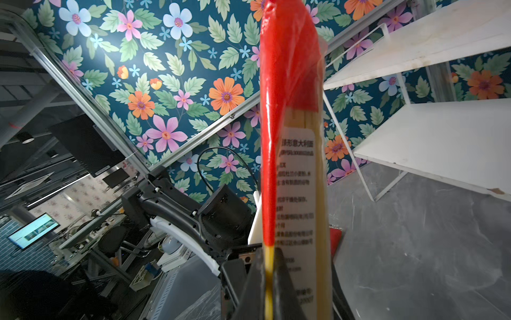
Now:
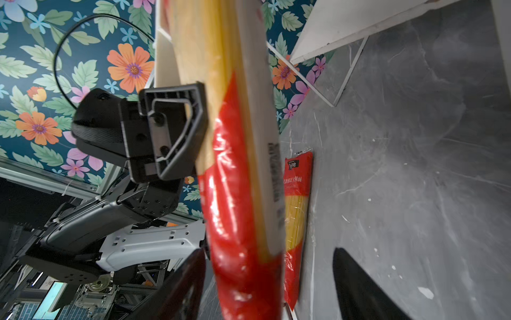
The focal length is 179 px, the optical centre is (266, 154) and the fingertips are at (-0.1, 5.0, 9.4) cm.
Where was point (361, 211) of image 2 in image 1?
[376, 315]
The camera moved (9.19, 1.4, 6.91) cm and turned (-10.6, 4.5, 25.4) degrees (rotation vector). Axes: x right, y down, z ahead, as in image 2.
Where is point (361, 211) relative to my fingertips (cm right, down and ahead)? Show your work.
Match in image 1: (376, 315)
Lens distortion: small, but non-square pixels can throw off triangulation
Depth by eye ≈ 29.7 cm
Right of the camera ≈ 15.6 cm
Down from the camera ≈ 8.9 cm
From the fingertips = (right, down, depth) − fingertips = (15.6, 8.9, 29.7) − (-0.1, 5.0, 9.4) = (15.7, 3.9, 20.3) cm
Between the fingers? no
